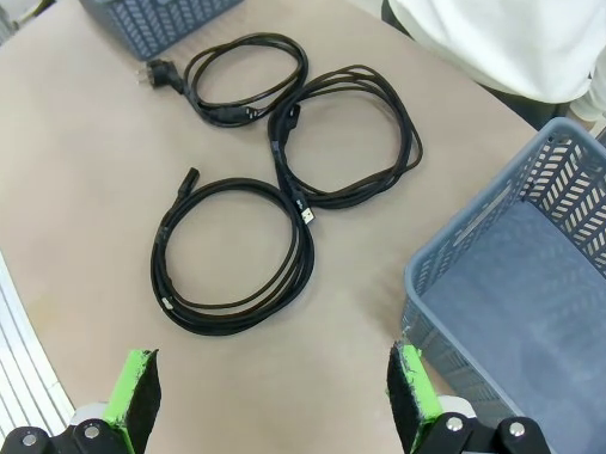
Operator: what depth is the point at 127,277 at
(in centimetres) Roughly is fine.
Robot: 43 centimetres
Operator: Which is nearer to us in this shot, the point at 257,30 or the point at 555,404?
Robot: The point at 555,404
Operator: Which one's further back, the point at 552,350 or the point at 151,72?
Robot: The point at 151,72
Operator: What's the depth to the point at 530,249 in centimetres? Roughly is fine.
Robot: 40 centimetres
